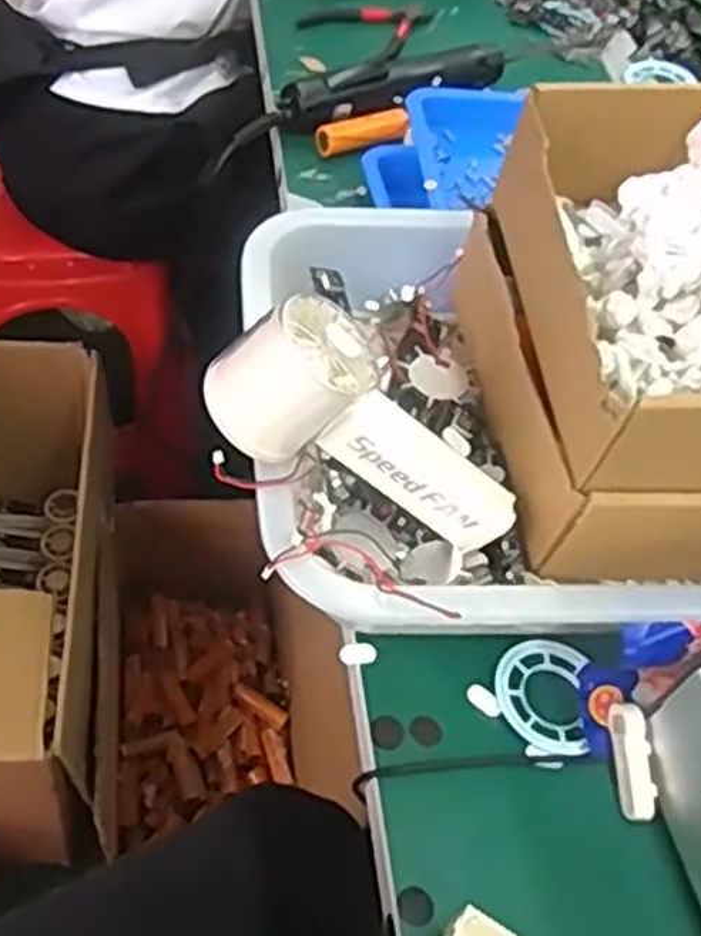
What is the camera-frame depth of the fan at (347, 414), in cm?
45.8
